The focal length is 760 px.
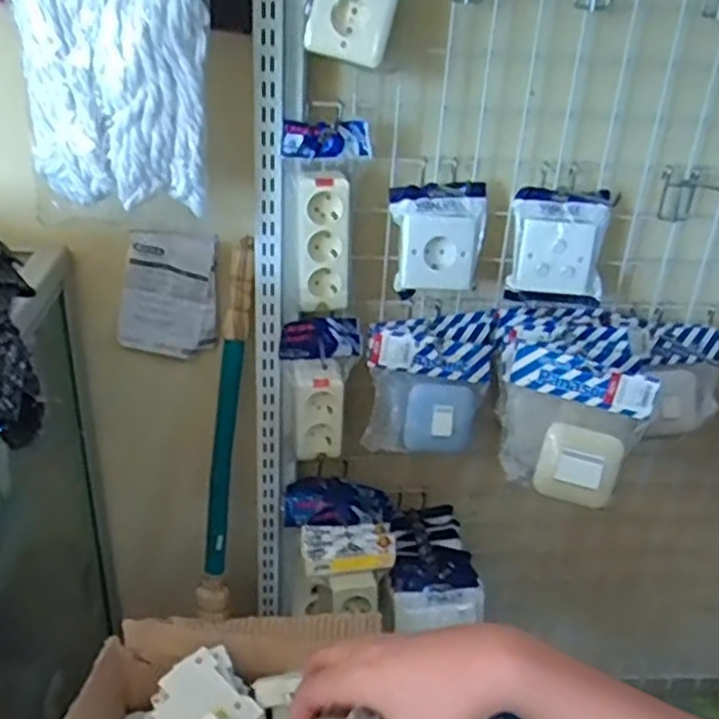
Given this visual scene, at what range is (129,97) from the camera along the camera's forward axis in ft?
2.38

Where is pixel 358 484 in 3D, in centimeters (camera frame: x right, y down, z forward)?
(-0.1, 17.7, 107.2)

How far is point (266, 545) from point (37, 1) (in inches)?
29.30

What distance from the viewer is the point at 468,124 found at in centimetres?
90.3

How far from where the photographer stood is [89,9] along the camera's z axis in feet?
2.29

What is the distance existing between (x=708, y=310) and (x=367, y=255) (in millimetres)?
489

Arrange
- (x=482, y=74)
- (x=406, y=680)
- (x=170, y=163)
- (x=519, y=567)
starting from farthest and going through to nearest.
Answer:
(x=519, y=567)
(x=482, y=74)
(x=170, y=163)
(x=406, y=680)

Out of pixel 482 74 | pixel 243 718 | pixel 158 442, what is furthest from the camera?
pixel 158 442

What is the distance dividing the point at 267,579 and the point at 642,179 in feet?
2.51

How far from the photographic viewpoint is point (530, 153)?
932 mm

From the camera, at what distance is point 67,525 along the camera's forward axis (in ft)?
3.82

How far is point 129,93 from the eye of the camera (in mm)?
722

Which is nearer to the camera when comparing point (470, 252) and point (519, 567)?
point (470, 252)

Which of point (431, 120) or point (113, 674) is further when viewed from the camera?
point (431, 120)

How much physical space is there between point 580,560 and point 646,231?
0.60 metres

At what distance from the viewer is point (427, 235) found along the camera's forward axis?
2.954 feet

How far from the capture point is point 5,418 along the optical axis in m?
0.60

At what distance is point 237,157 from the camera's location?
34.32 inches

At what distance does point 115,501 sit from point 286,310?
0.41m

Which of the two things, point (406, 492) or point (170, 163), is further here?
point (406, 492)

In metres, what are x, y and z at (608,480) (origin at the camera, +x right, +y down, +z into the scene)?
(0.260, 0.126, 0.791)

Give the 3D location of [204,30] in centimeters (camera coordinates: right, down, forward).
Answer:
(-14.5, -30.7, 70.7)

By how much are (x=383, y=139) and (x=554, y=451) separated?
0.43 m
